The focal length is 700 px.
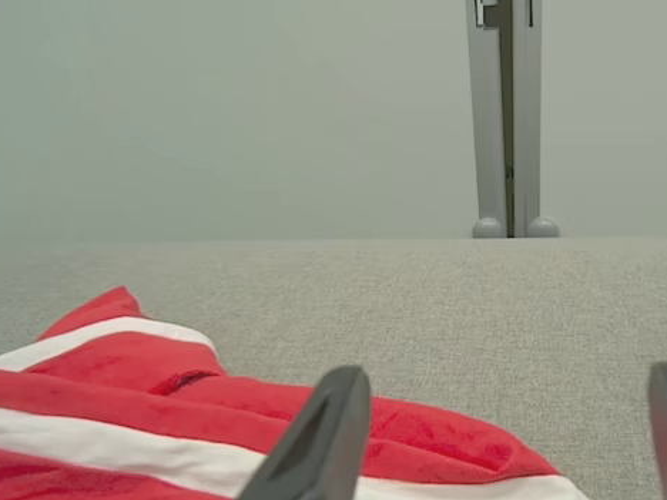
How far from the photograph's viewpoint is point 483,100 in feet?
2.765

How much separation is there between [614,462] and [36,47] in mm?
905

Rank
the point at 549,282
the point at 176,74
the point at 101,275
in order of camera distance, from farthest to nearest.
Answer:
the point at 176,74
the point at 101,275
the point at 549,282

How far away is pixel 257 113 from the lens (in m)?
0.924

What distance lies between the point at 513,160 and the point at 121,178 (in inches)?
20.36

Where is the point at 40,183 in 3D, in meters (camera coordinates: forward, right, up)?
(1.048, -0.386, 0.085)

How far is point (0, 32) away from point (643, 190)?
0.809 m

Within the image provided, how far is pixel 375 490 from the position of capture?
244mm

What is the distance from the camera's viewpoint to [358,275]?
1.538ft

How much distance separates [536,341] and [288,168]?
623 mm

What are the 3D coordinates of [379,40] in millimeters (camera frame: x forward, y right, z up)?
(849, 56, 241)

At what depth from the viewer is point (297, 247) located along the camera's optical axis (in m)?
0.538

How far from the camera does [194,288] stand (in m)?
0.486

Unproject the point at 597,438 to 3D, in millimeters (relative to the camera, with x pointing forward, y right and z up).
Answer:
(286, 114, -82)

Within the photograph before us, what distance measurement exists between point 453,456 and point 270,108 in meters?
0.716

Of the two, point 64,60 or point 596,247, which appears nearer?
point 596,247

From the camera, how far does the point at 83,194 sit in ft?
3.406

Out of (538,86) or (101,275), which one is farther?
(538,86)

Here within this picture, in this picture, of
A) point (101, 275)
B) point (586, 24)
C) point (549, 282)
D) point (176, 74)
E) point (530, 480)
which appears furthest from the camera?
point (176, 74)

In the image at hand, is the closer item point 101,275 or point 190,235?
point 101,275

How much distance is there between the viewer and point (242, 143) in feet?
3.102

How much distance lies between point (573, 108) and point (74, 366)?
2.149ft

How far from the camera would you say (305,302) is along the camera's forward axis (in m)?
0.441
